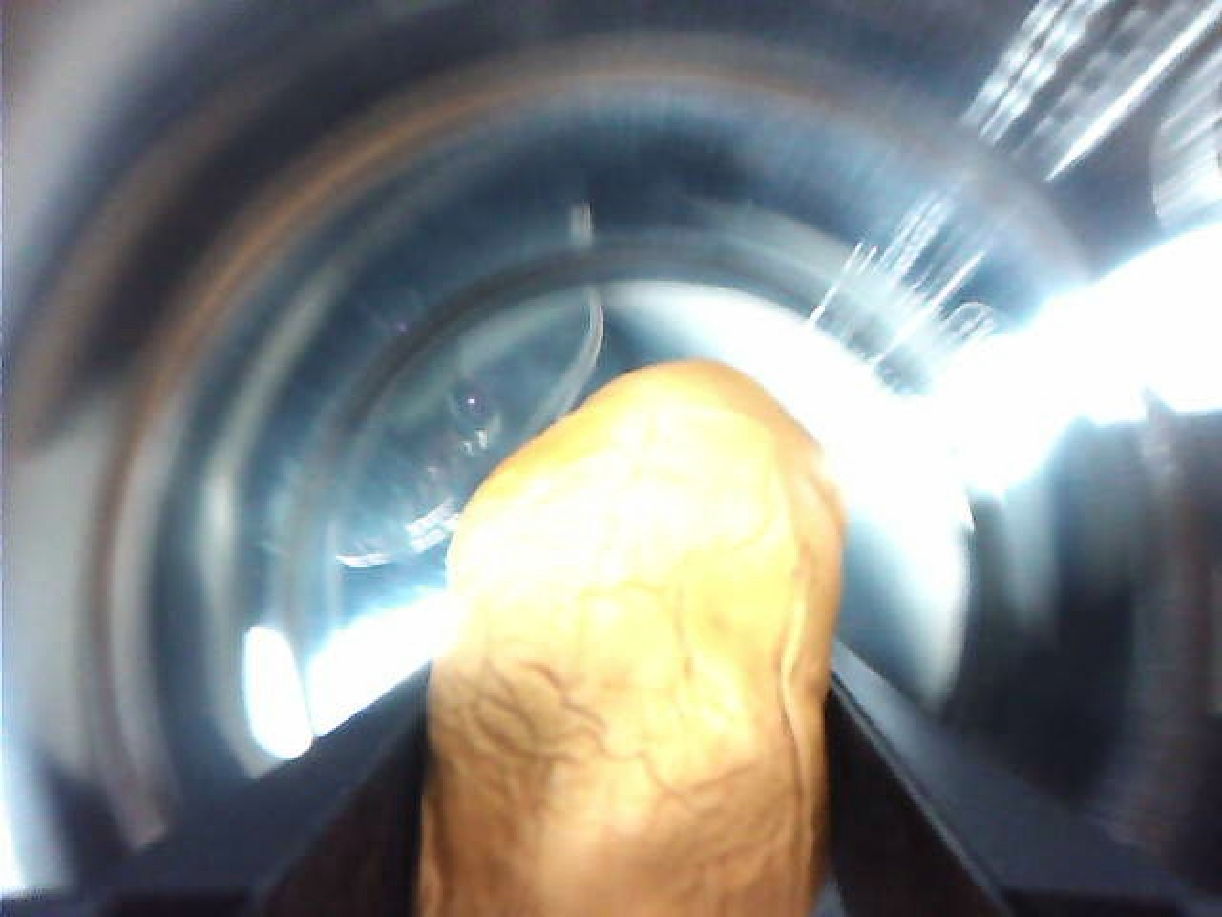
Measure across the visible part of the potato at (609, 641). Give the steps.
True size ≈ 4.1 cm
Edge pixels: (458, 633), (828, 653)
Size in the image = √((828 - 458)² + (653 - 633)²) = 371 px
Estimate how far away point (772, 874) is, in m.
0.09
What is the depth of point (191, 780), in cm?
14.9
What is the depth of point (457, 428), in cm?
16.9
